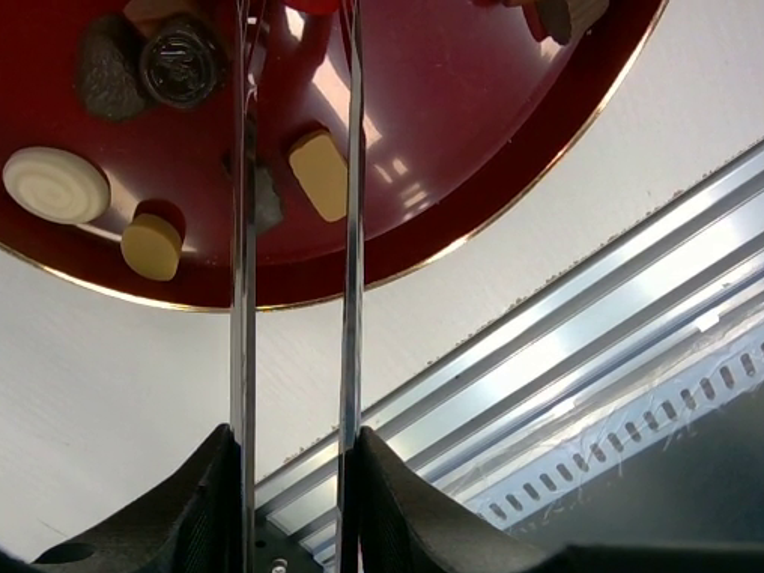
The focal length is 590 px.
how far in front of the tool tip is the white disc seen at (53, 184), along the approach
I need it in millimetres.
111 millimetres
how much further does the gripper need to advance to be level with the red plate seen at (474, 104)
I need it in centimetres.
14.3 centimetres
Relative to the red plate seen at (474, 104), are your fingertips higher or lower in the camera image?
lower
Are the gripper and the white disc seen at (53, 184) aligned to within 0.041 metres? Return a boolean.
false
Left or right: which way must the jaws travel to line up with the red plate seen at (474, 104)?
right
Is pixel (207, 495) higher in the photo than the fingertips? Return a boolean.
false
